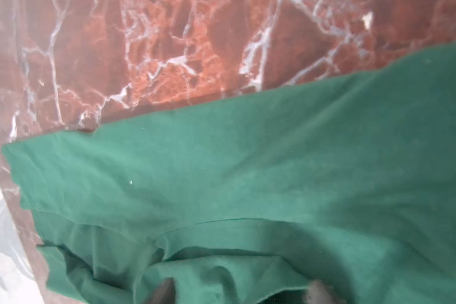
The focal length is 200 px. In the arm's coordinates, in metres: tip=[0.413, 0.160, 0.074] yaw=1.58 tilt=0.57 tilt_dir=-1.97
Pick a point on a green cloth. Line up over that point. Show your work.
Green cloth: at (359, 181)
Going straight down, the gripper lands at: (278, 230)
Offset right in the picture ≈ 0.044 m
Offset up in the picture ≈ 0.040 m
Picture right, in the arm's axes = (cos(yaw), sin(yaw)) = (cos(1.58), sin(1.58)) = (-0.009, 1.000)
Picture up, in the arm's axes = (-sin(yaw), cos(yaw)) = (-1.000, -0.009)
Move = offset right × picture right + offset up × picture up = 0.044 × (-0.009, 1.000) + 0.040 × (-1.000, -0.009) = (-0.040, 0.044) m
Target = tip + move = (0.413, 0.160) + (-0.040, 0.044) = (0.373, 0.204) m
Distance to move = √((-0.040)² + 0.044²) = 0.059 m
Lined up to begin with (within 0.02 m)? 0.059 ≥ 0.02, so no
